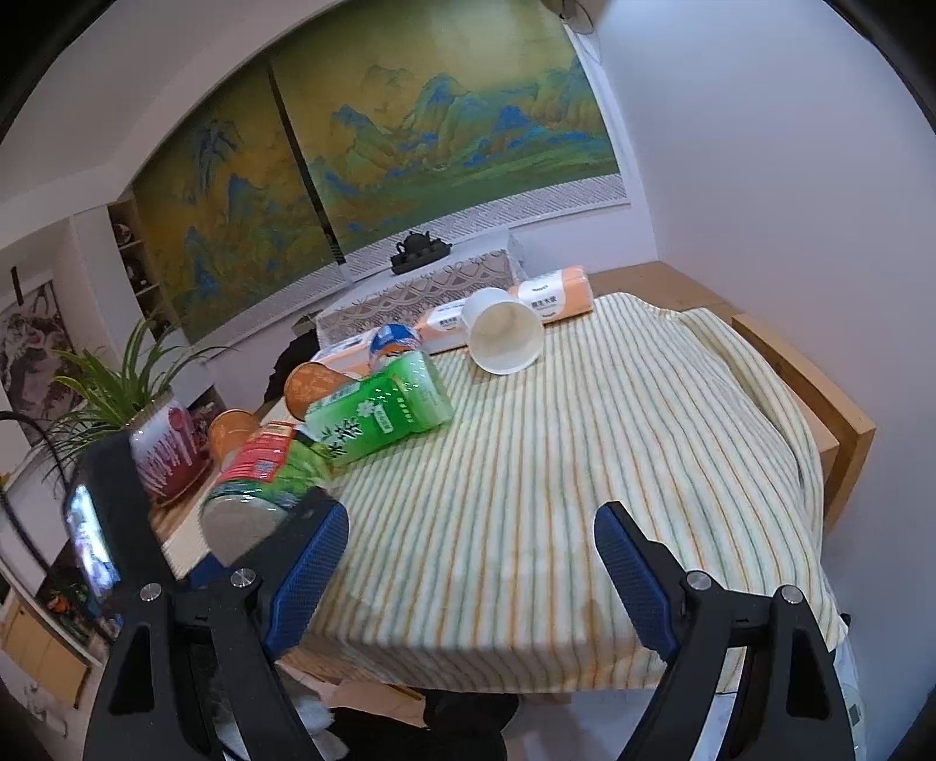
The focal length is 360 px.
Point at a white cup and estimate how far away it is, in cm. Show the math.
Location: (502, 328)
Edges: (467, 338), (539, 320)
Apparent size = sqrt((539 - 467)**2 + (338 - 320)**2) = 74 px
Physical size ~ 7.2 cm
Distance = focal length * physical size / apparent size = 360 * 7.2 / 74 = 35.0 cm
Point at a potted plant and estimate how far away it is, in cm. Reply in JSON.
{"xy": [161, 453], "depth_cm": 38.3}
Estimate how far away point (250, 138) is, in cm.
133.1
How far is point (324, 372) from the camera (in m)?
0.38
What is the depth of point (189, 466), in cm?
43.8
